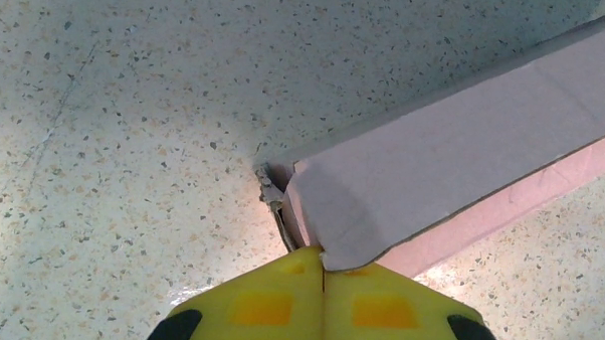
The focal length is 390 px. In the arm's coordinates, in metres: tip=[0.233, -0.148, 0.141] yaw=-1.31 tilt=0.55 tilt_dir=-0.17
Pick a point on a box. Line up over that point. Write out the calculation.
Box: at (411, 184)
Where the gripper would land: (268, 195)
Gap right in the picture ≈ 0.017 m
Gap up in the picture ≈ 0.022 m
Picture right, in the arm's axes = (cos(yaw), sin(yaw)) = (cos(-1.31), sin(-1.31)) = (0.258, -0.966)
Picture up, in the arm's axes = (-sin(yaw), cos(yaw)) = (0.966, 0.258)
Move = gap right × picture right + gap up × picture up = 0.017 × (0.258, -0.966) + 0.022 × (0.966, 0.258) = (0.026, -0.011) m
Target = tip + move = (0.233, -0.148) + (0.026, -0.011) = (0.259, -0.159) m
Distance to move = √(0.026² + (-0.011)²) = 0.028 m
Lined up already (within 0.02 m)? 0.028 ≥ 0.02, so no
